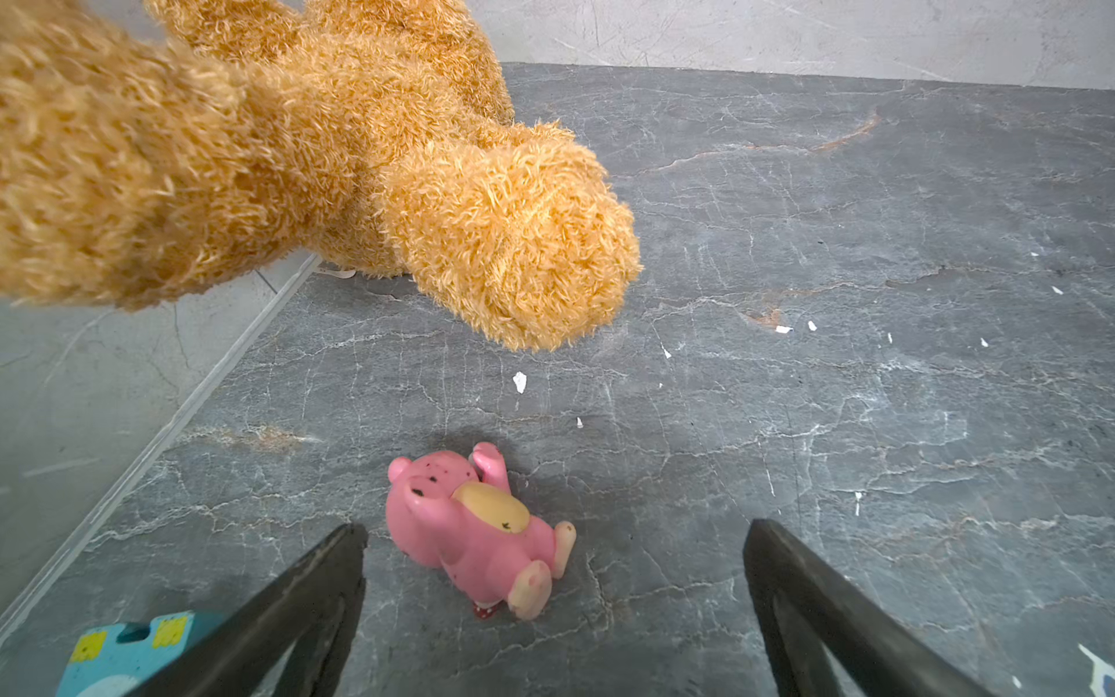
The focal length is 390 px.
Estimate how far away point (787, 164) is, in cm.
26.7
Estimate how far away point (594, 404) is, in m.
0.17
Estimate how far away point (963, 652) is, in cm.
11.8
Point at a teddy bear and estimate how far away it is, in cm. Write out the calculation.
Location: (459, 524)
Opposite edges: (399, 457), (552, 587)
Size in the image = sqrt((552 - 399)**2 + (587 - 457)**2) = 201 px
Physical size ~ 6.5 cm
Distance from the camera = focal length * physical size / size in the image = 390 * 6.5 / 201 = 12.6 cm
